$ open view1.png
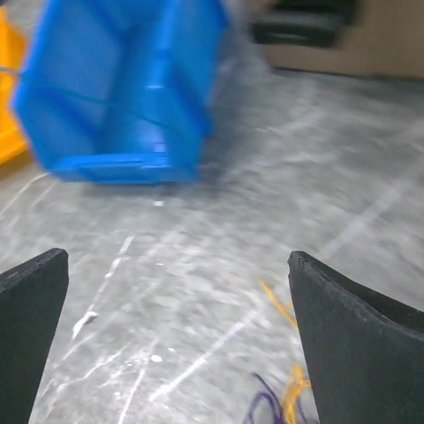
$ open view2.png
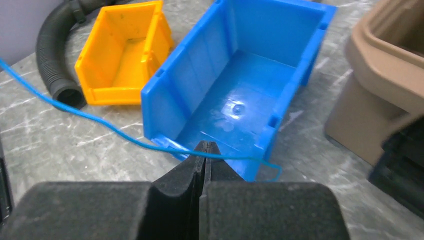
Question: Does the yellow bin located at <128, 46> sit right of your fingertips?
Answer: no

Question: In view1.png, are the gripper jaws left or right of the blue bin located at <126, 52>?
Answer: right

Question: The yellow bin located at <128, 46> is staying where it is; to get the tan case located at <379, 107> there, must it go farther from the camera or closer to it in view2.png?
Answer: farther

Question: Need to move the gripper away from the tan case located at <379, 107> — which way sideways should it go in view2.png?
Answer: left

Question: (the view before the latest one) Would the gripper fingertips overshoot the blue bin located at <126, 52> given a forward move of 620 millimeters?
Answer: yes

